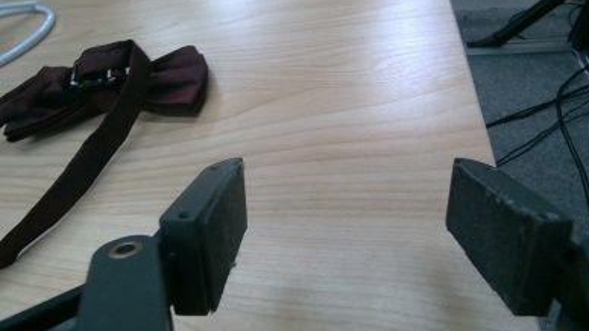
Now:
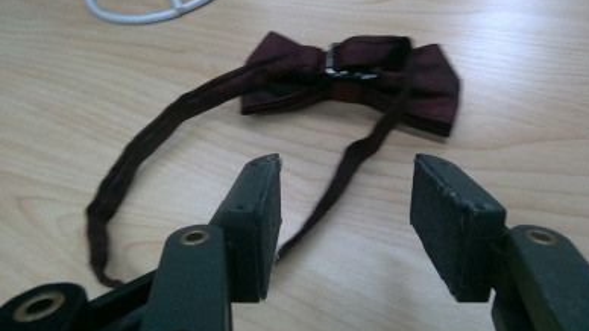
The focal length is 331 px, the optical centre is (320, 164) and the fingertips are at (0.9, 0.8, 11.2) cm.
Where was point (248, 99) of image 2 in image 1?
[11, 125]
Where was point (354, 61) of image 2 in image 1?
[88, 69]
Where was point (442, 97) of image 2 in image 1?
[188, 85]
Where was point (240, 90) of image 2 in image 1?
[4, 119]
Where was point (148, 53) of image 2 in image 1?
out of view
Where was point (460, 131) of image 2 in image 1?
[208, 109]
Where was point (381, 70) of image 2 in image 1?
[117, 72]
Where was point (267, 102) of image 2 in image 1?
[29, 124]
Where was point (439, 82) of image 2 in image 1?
[186, 74]
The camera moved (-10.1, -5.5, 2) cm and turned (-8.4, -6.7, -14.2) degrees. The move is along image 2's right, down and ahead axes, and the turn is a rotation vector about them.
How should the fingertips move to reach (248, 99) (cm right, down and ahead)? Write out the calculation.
Match in image 1: (11, 125)
Lens distortion: small
Without the rotation = (11, 125) rotated by (8.4, 6.7, 14.2) degrees = (88, 14)
Disparity in x = 88 - 248 = -160 px
Pixels from centre = 88 - 320 = -232 px
Depth = (focal length * move right - pixels from centre * move ahead) / disparity = (331 * (-10.1) - (-232) * 2) / (-160) = (-3343.1 - (-464)) / (-160) = -2879.1 / (-160) = 18.0 cm
Right of the camera = (x - centre x) * depth / focal length = (248 - 320) * 18.0 / 331 = -3.9 cm
Down from the camera = (y - centre y) * depth / focal length = (99 - 164) * 18.0 / 331 = -3.5 cm
From the fingertips = (right, down, depth) - fingertips = (-3.9, -3.5, 18.0) - (0.9, 0.8, 11.2) = (-4.8, -4.3, 6.8) cm
Between the fingers? no
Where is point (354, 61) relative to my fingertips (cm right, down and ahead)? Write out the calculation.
Match in image 1: (88, 69)
Lens distortion: small
Without the rotation = (88, 69) rotated by (8.4, 6.7, 14.2) degrees = (164, -28)
Disparity in x = 164 - 354 = -190 px
Pixels from centre = 164 - 320 = -156 px
Depth = (focal length * move right - pixels from centre * move ahead) / disparity = (331 * (-10.1) - (-156) * 2) / (-190) = (-3343.1 - (-312)) / (-190) = -3031.1 / (-190) = 16.0 cm
Right of the camera = (x - centre x) * depth / focal length = (354 - 320) * 16.0 / 331 = 1.6 cm
Down from the camera = (y - centre y) * depth / focal length = (61 - 164) * 16.0 / 331 = -5.0 cm
From the fingertips = (right, down, depth) - fingertips = (1.6, -5.0, 16.0) - (0.9, 0.8, 11.2) = (0.7, -5.8, 4.8) cm
Between the fingers? no
